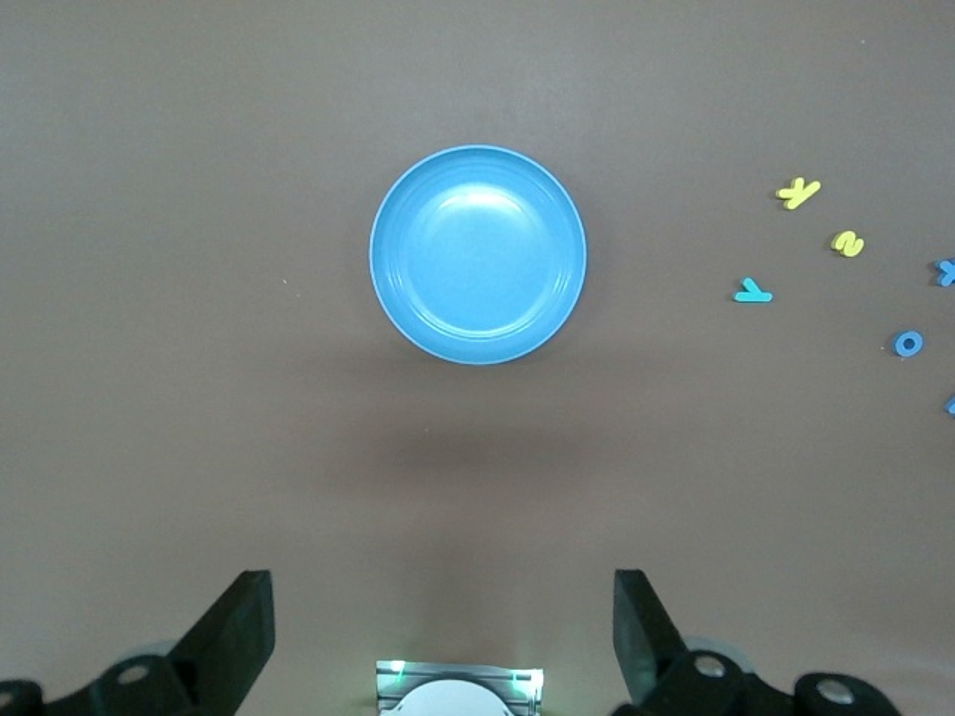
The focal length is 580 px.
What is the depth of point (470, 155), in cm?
51.1
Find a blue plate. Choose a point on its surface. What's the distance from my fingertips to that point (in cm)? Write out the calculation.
Where the fingertips would meet: at (445, 583), depth ~ 16.4 cm
Blue plate: at (478, 254), depth ~ 54.1 cm
Ahead = object depth - fingertip depth = 54.1 - 16.4 = 37.7 cm
Right of the fingertips ~ 0.7 cm
Down from the fingertips ~ -16.5 cm
Distance = sqrt(ahead**2 + right**2 + down**2) = sqrt(37.7**2 + 0.7**2 + (-16.5)**2) = 41.2 cm
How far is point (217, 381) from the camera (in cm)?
58.6
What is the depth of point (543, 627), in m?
0.649
